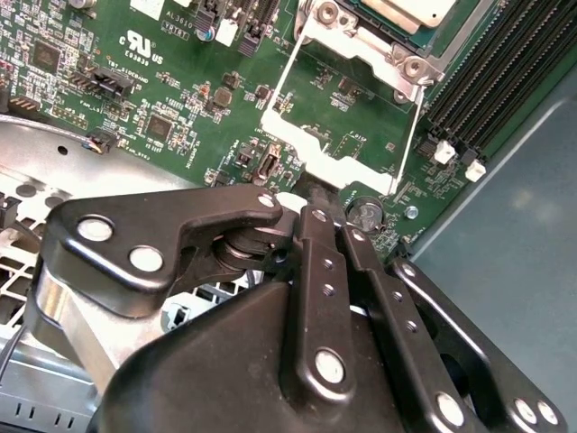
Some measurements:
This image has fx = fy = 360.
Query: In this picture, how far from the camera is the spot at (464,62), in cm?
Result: 16.5 cm
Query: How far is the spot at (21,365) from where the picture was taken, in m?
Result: 0.158 m
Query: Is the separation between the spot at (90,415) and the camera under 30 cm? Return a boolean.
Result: true
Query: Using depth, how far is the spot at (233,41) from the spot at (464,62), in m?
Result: 0.108 m
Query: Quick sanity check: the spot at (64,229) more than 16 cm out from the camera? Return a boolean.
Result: false
